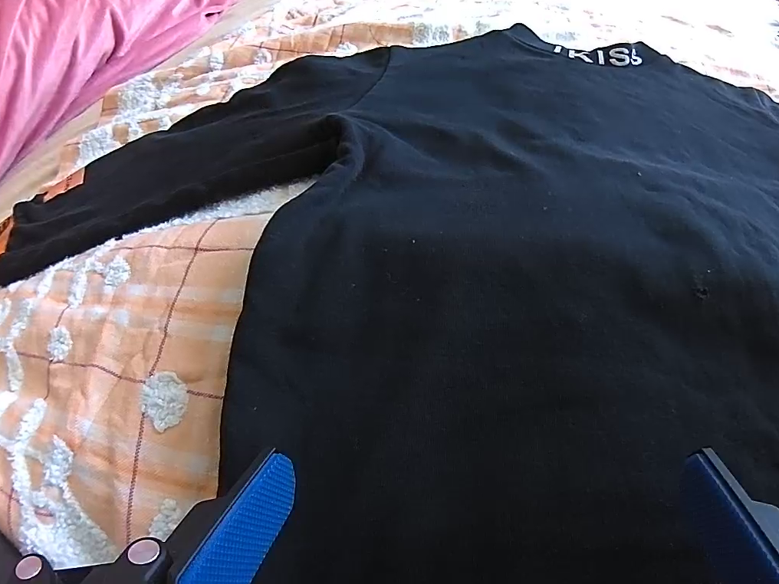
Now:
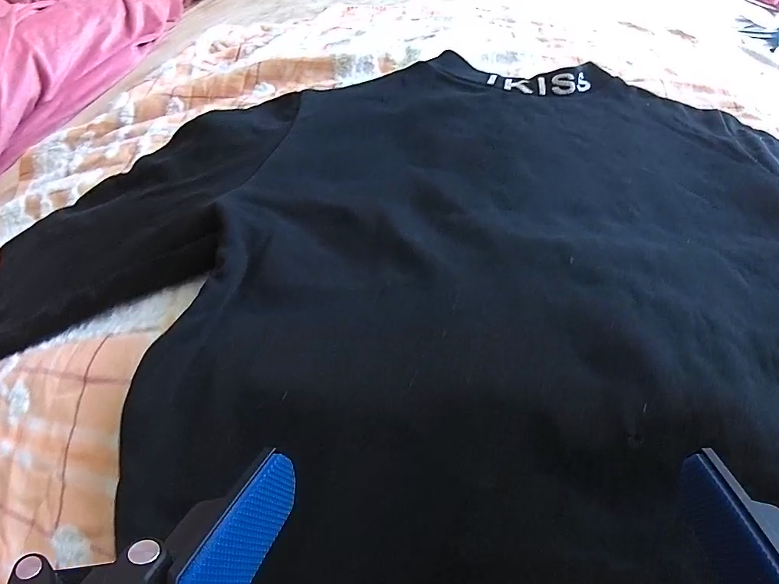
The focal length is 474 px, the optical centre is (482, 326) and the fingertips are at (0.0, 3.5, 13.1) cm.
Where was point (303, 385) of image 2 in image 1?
[427, 236]
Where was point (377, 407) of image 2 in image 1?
[492, 252]
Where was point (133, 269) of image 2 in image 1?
[240, 169]
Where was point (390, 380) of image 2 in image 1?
[502, 234]
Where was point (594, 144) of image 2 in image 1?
[648, 103]
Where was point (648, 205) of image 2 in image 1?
[696, 150]
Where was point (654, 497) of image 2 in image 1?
[719, 346]
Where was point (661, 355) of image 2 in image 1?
[717, 239]
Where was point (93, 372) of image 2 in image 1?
[206, 243]
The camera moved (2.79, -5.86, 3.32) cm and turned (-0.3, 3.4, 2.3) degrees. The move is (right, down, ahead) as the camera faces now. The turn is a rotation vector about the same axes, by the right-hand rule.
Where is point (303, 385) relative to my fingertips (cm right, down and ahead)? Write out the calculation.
Match in image 1: (427, 236)
Lens distortion: small
Corrected for the turn = (427, 236) rotated by (0.3, -3.4, -2.3) degrees = (395, 235)
Shift in y = 235 - 385 = -150 px
Pixels from centre = 235 - 326 = -91 px
Depth = (focal length * move down - pixels from centre * move ahead) / shift = (474 * (-5.86) - (-91) * 3.32) / (-150) = (-2777.64 - (-302.12)) / (-150) = -2475.52 / (-150) = 16.5 cm
Right of the camera ≈ -6.6 cm
Down from the camera ≈ 2.2 cm
Offset = (right, down, depth) - fingertips = (-6.6, 2.2, 16.5) - (0.0, 3.5, 13.1) = (-6.6, -1.3, 3.4) cm
Between the fingers? no
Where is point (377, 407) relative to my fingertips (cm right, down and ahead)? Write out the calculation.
Match in image 1: (492, 252)
Lens distortion: small
Corrected for the turn = (492, 252) rotated by (0.3, -3.4, -2.3) degrees = (461, 250)
Shift in y = 250 - 407 = -157 px
Pixels from centre = 250 - 326 = -76 px
Depth = (focal length * move down - pixels from centre * move ahead) / shift = (474 * (-5.86) - (-76) * 3.32) / (-157) = (-2777.64 - (-252.32)) / (-157) = -2525.32 / (-157) = 16.1 cm
Right of the camera = (x - centre x) * depth / focal length = (377 - 482) * 16.1 / 474 = -3.6 cm
Down from the camera = (y - centre y) * depth / focal length = (407 - 326) * 16.1 / 474 = 2.8 cm
Offset = (right, down, depth) - fingertips = (-3.6, 2.8, 16.1) - (0.0, 3.5, 13.1) = (-3.6, -0.7, 3.0) cm
Between the fingers? no
